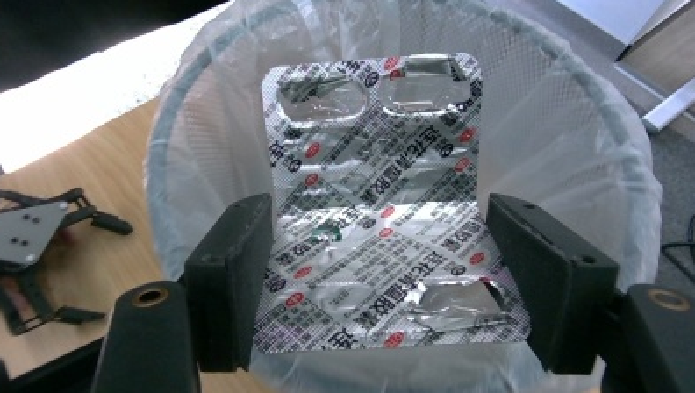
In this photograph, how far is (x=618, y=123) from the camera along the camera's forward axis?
18.6 cm

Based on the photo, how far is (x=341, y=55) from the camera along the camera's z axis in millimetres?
253

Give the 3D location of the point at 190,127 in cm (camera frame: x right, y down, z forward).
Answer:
(-8.1, -3.6, 19.6)

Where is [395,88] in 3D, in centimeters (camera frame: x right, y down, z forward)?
(1.3, -2.9, 10.2)

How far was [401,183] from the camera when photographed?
0.102 metres

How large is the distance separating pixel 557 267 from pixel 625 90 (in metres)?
1.623

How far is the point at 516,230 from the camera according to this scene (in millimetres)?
84

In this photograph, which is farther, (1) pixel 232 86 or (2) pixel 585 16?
(2) pixel 585 16

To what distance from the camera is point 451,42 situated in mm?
247

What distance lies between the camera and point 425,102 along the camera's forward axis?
0.335 ft

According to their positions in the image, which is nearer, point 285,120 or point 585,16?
point 285,120

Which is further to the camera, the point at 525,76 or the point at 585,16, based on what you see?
the point at 585,16

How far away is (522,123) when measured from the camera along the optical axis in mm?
239

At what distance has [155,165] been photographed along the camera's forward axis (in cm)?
17.1

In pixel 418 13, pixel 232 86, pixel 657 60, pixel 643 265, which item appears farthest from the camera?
pixel 657 60

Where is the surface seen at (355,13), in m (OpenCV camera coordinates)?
(0.005, -0.116, 0.242)

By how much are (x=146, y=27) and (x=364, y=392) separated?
1449mm

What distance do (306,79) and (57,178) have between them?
0.522 meters

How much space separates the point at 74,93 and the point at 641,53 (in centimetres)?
194.3

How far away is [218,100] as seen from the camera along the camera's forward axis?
0.706 feet

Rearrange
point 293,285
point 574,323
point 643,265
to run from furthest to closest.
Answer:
point 643,265 > point 293,285 > point 574,323

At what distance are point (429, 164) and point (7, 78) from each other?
1469 mm

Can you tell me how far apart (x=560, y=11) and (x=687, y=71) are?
0.487 m
